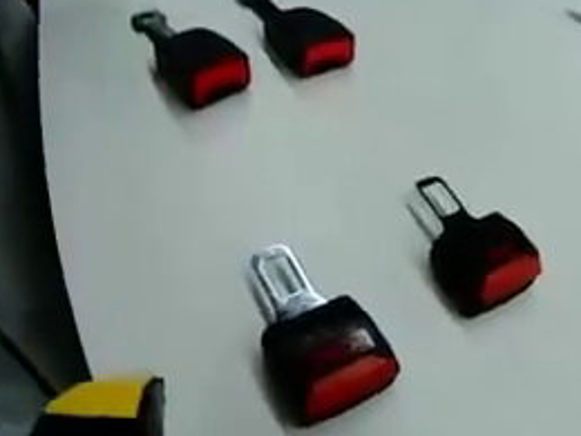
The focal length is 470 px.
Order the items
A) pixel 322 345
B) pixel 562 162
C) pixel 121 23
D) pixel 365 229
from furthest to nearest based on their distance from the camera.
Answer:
1. pixel 121 23
2. pixel 562 162
3. pixel 365 229
4. pixel 322 345

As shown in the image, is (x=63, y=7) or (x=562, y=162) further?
(x=63, y=7)

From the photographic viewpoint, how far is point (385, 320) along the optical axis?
23.2 cm

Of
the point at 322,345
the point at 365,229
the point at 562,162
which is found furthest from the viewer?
the point at 562,162

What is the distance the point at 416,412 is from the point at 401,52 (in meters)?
0.298

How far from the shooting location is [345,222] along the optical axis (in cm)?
26.8

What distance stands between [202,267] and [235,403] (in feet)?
0.244

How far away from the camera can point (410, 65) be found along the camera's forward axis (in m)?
0.371

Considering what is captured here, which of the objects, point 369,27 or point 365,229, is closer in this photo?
point 365,229

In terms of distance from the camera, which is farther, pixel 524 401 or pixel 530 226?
pixel 530 226

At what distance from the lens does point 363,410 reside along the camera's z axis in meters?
0.203

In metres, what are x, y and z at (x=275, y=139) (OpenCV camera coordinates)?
(-0.010, -0.050, 0.305)

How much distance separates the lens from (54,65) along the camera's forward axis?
1.126ft

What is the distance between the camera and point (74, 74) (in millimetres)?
337

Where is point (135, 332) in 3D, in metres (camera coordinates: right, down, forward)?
(-0.077, 0.056, 0.220)

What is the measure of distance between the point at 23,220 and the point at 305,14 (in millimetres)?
261

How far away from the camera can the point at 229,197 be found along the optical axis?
274mm

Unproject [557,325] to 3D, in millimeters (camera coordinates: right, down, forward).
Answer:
(147, 64, 231)

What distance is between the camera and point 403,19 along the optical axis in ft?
1.381

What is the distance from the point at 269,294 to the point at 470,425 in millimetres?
119

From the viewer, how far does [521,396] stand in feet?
0.678

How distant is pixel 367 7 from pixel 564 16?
0.278 meters

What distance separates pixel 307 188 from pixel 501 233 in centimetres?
11.5
